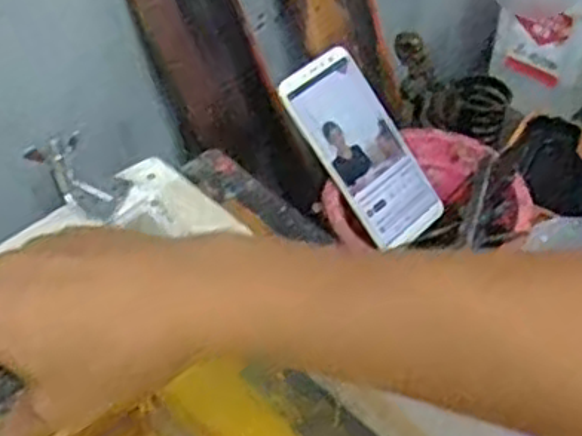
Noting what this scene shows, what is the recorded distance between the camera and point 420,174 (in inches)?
27.07

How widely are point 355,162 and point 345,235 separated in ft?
0.191

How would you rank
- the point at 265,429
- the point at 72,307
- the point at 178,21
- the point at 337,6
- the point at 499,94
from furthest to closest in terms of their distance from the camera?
the point at 499,94
the point at 337,6
the point at 178,21
the point at 265,429
the point at 72,307

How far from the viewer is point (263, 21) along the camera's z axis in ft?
2.540

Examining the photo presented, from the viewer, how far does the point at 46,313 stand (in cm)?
33.9

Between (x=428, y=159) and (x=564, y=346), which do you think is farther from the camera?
(x=428, y=159)

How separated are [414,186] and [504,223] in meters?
0.077

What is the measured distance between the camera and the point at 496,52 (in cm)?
89.1

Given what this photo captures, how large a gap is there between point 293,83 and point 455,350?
39.6 cm

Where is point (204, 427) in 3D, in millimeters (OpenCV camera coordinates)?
(-48, 116, 480)

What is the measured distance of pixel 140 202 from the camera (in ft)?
1.815

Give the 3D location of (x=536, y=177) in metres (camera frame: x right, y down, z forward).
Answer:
(0.231, -0.038, 0.806)

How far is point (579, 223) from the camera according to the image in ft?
2.351

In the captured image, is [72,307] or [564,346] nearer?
[564,346]

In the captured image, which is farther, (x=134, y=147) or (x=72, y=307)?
(x=134, y=147)

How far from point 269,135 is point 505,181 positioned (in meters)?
0.196

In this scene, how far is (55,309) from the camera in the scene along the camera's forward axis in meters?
0.338

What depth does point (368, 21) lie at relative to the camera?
0.783m

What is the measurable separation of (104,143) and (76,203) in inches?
7.85

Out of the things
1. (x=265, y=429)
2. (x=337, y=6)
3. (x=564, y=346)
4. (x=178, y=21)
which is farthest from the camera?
(x=337, y=6)

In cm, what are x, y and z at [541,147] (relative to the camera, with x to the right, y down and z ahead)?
(23.7, -6.7, 81.2)

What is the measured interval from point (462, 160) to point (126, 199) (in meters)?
0.288

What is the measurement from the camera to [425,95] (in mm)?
741
